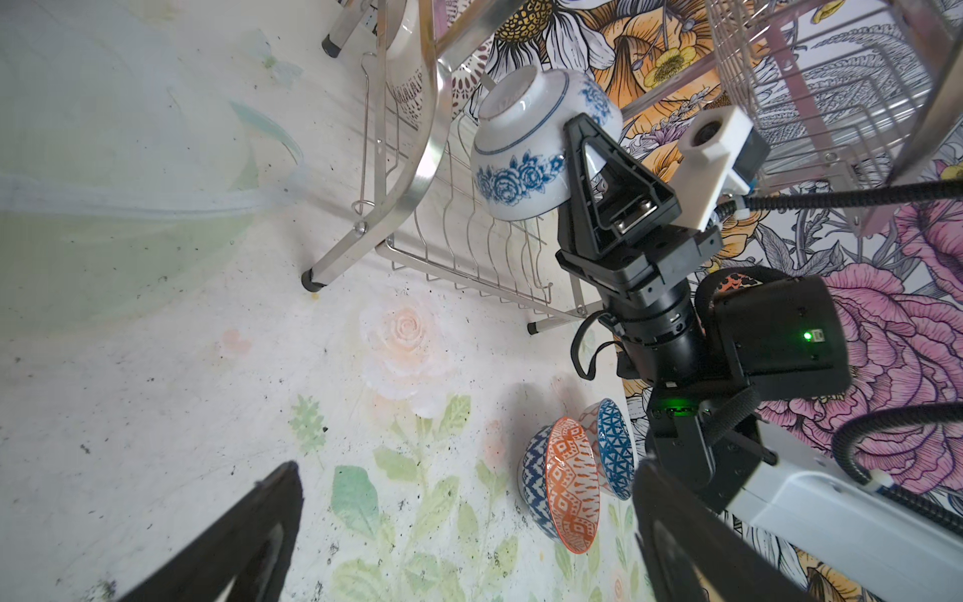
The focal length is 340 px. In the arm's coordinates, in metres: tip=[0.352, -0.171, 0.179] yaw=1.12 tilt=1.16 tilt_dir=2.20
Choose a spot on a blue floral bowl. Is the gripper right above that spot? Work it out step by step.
Blue floral bowl: at (519, 174)
Spot straight below the gripper: (248, 483)
Gap right in the image ≈ 0.067 m
Gap up in the image ≈ 0.166 m
Image right, in the arm's axes = (cos(yaw), sin(yaw)) = (cos(1.12), sin(1.12)) = (0.436, 0.900)
Image up, in the arm's axes = (-sin(yaw), cos(yaw)) = (-0.900, 0.436)
Move = gap right · image right + gap up · image up = 0.067 · (0.436, 0.900) + 0.166 · (-0.900, 0.436) = (-0.120, 0.133) m
New position = tip + move = (0.352, -0.171) + (-0.120, 0.133) = (0.232, -0.038) m
Length of the move = √((-0.120)² + 0.133²) = 0.179 m
Lined up (within 0.02 m)? 0.179 ≥ 0.02, so no
